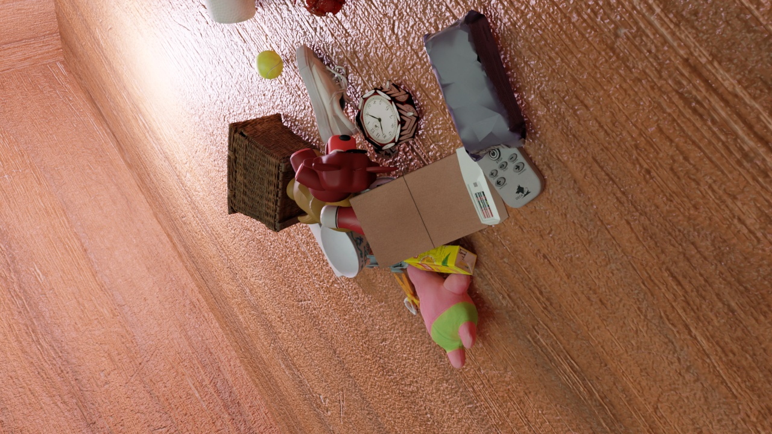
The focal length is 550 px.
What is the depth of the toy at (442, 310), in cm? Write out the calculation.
Opposite edges: (428, 271), (460, 368)
Physical span: about 20.4 cm
Span in the image = sqrt((460 - 428)^2 + (368 - 271)^2) = 102 px
Depth = focal length * physical span / span in the image = 550 * 20.4 / 102 = 110.0 cm
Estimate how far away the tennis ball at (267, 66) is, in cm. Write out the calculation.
Opposite edges: (269, 50), (269, 79)
Physical span: about 6.8 cm
Span in the image = 79 - 50 = 29 px
Depth = focal length * physical span / span in the image = 550 * 6.8 / 29 = 129.0 cm
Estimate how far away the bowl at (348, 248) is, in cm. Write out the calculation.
Opposite edges: (347, 232), (347, 277)
Physical span: about 10.6 cm
Span in the image = 277 - 232 = 45 px
Depth = focal length * physical span / span in the image = 550 * 10.6 / 45 = 129.6 cm
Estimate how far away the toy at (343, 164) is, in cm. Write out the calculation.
Opposite edges: (291, 156), (396, 169)
Physical span: about 19.8 cm
Span in the image = sqrt((396 - 291)^2 + (169 - 156)^2) = 106 px
Depth = focal length * physical span / span in the image = 550 * 19.8 / 106 = 102.7 cm
